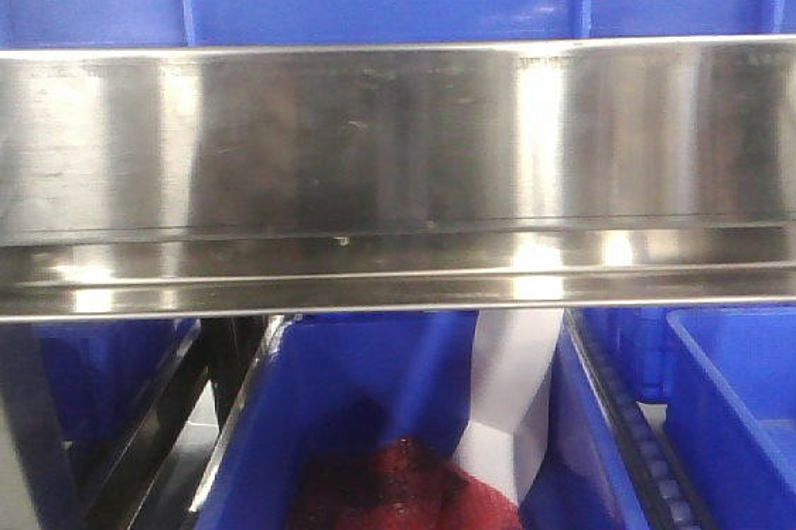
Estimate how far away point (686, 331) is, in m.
0.88
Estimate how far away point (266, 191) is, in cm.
24.9
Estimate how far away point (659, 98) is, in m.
0.24
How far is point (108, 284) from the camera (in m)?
0.29
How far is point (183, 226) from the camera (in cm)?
25.1
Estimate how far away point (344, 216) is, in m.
0.25
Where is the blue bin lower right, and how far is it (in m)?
(774, 409), 0.913 m
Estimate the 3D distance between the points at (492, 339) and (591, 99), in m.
0.64
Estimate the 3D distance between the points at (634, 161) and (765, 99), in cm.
5.0
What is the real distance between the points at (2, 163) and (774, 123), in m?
0.27
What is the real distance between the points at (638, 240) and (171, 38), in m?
0.20
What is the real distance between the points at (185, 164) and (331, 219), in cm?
5.5
